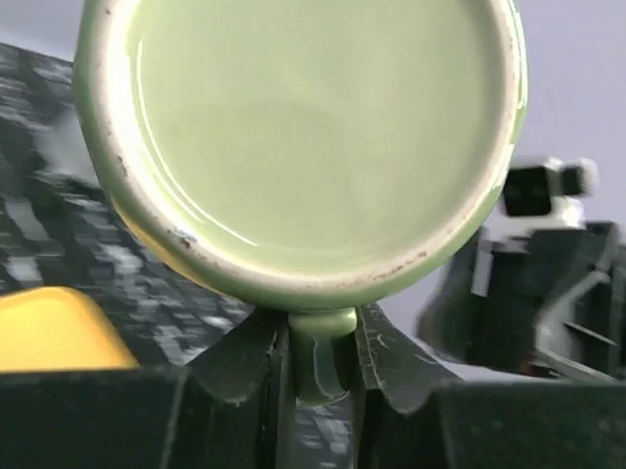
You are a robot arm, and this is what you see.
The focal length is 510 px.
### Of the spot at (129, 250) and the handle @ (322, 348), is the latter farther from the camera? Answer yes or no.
no

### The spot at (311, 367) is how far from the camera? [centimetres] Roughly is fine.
About 11 cm from the camera.

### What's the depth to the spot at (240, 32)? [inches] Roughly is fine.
4 in from the camera.

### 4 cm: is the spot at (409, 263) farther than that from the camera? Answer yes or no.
yes

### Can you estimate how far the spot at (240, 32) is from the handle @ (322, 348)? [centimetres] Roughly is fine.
About 7 cm.

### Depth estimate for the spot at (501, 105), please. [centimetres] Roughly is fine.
Somewhere near 10 cm.

